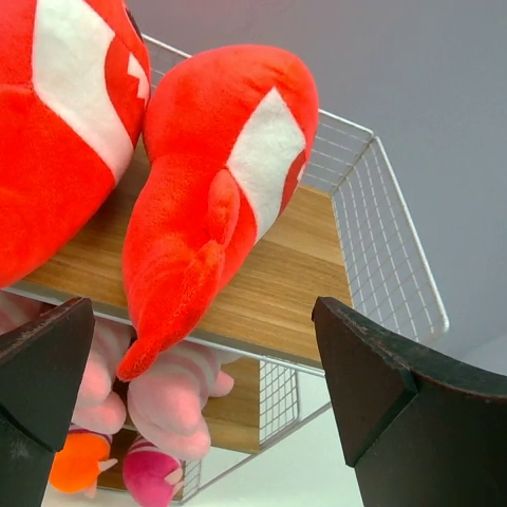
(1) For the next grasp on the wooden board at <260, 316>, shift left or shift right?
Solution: right
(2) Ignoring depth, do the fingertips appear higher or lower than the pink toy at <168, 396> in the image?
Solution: higher
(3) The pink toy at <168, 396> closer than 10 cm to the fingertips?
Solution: no
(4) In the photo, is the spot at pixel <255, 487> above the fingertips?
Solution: no
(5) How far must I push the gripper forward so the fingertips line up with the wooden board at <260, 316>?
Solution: approximately 6 cm
